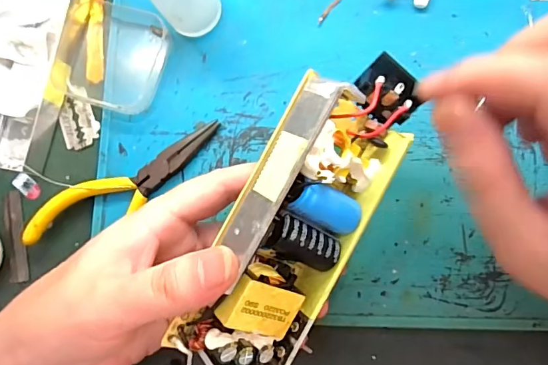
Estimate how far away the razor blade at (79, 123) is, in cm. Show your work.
Endpoints: (78, 96), (78, 151)
Physical span: about 3.4 cm
Apparent span = 151 - 96 = 55 px
Focal length: about 440 px
Depth = focal length * physical span / apparent span = 440 * 3.4 / 55 = 27.2 cm
